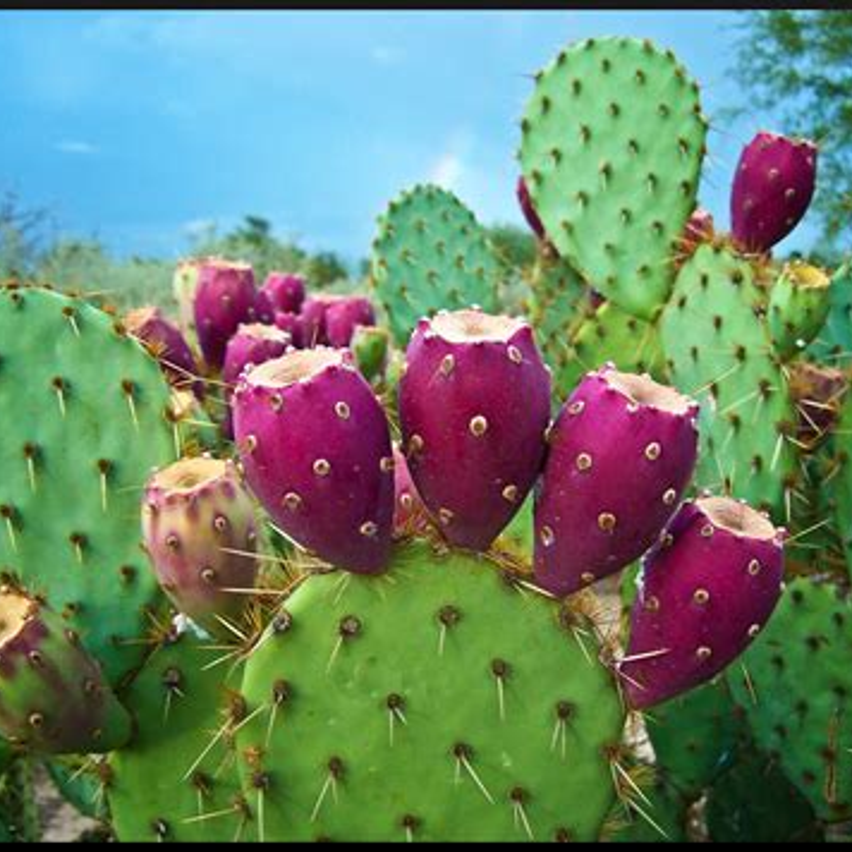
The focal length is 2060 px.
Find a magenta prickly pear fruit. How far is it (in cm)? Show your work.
Pixel: (475, 420)
Edges: (472, 549), (475, 309)
Size in pixels = √((475 - 472)² + (549 - 309)²) = 240 px
Actual size ≈ 7.3 cm
Depth = focal length · actual size / size in pixels = 2060 · 7.3 / 240 = 62.7 cm
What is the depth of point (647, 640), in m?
0.672
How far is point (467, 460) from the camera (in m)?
0.631
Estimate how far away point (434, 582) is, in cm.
66.8
